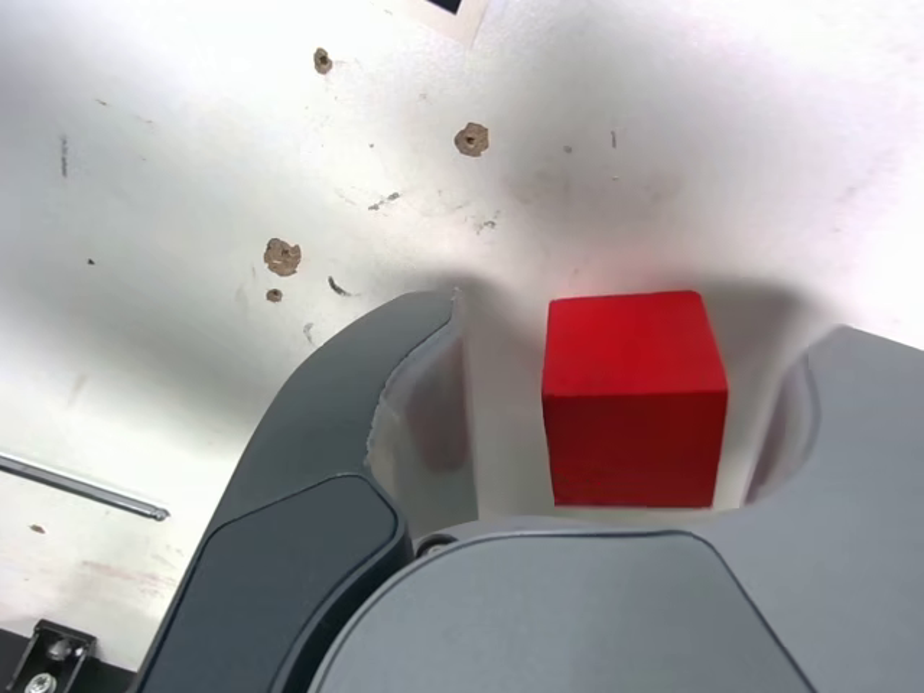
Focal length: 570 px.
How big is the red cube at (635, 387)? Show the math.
Real size ≈ 5.4 cm
Edges: (635, 295), (635, 506)
Apparent size = 506 − 295 = 211 px
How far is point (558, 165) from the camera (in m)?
0.134
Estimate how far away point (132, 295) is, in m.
0.179
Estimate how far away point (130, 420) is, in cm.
21.8
